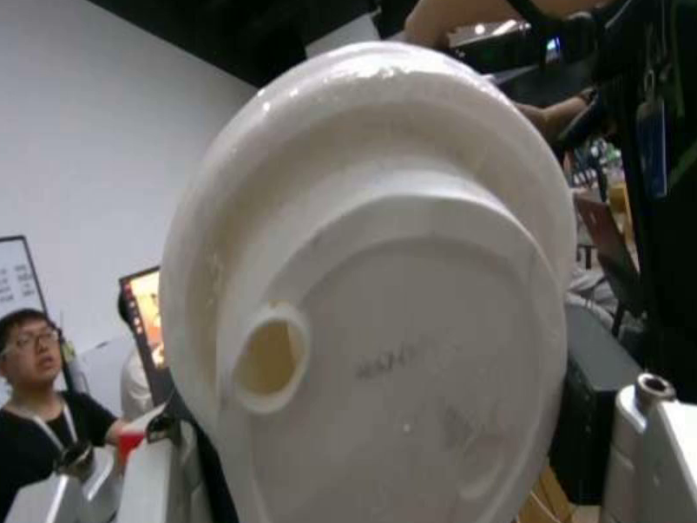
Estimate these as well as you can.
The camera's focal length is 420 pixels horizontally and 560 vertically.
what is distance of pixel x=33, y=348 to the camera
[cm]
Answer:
Approximately 135 cm.
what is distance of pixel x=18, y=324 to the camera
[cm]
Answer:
Approximately 137 cm.
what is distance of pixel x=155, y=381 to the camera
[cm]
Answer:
Approximately 112 cm.
